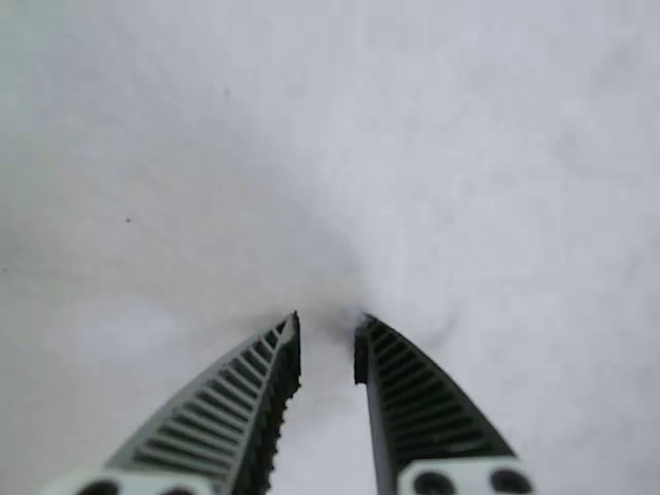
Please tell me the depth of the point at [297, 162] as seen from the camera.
11.1 cm.
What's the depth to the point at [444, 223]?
11.5 cm.
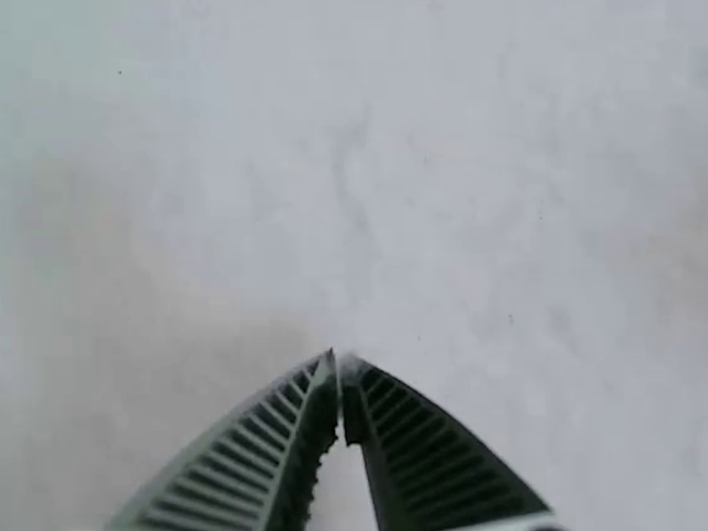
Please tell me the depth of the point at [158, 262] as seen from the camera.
17.1 cm.
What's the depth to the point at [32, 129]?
18.9 cm.
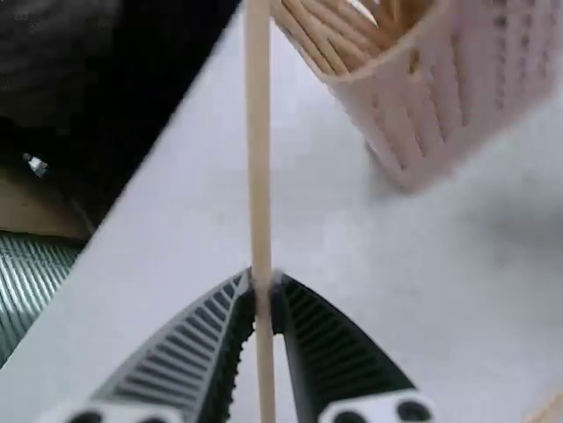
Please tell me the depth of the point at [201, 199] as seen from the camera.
40.7 cm.
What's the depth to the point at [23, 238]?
106.1 cm.
